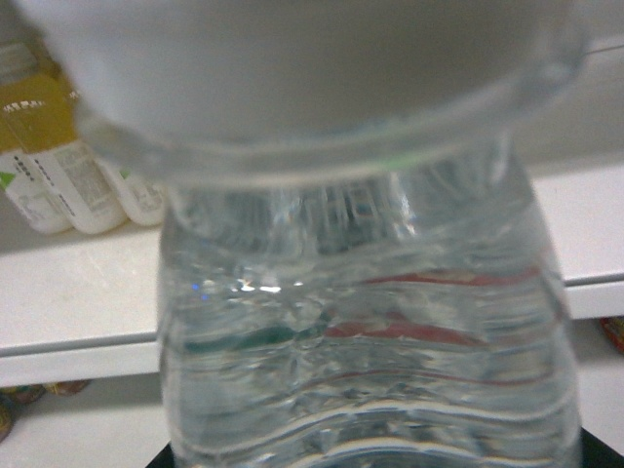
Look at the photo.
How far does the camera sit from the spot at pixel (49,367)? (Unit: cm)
Somewhere near 30.5 cm.

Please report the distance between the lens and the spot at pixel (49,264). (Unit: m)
The spot at pixel (49,264) sits about 0.393 m away.

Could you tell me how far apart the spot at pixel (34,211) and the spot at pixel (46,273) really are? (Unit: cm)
I'd say 7.9 cm.

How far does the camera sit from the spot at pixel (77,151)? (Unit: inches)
14.4 in or so.

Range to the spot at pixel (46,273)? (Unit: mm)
It's 383 mm away.

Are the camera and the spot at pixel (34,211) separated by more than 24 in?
No

